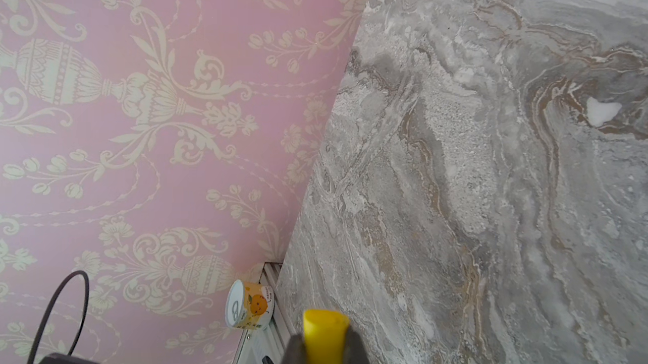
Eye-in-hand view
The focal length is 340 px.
how wide the small can is in centimetres?
Best guess: 8.7 cm.

From where this photo was taken, how far away is the yellow cap in centimetres?
I'd say 9.2 cm.

